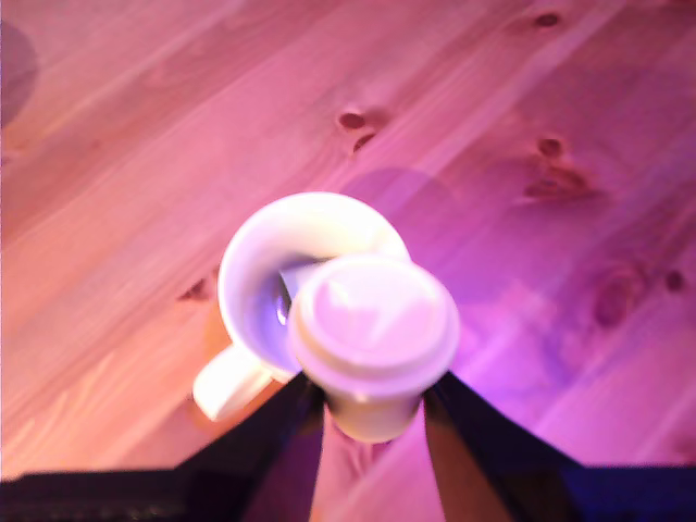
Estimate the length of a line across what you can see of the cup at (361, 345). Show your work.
Actual size ≈ 3.4 cm
Opposite edges: (327, 395), (418, 266)
Size in pixels = √((418 − 327)² + (395 − 266)²) = 158 px
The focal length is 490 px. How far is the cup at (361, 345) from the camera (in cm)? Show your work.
Depth = focal length × actual size / size in pixels = 490 × 3.4 / 158 = 10.5 cm
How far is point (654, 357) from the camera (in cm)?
27.4
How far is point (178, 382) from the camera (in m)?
0.263
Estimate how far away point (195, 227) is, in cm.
29.3
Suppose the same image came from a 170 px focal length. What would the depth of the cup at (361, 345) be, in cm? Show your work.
Depth = focal length × actual size / size in pixels = 170 × 3.4 / 158 = 3.7 cm
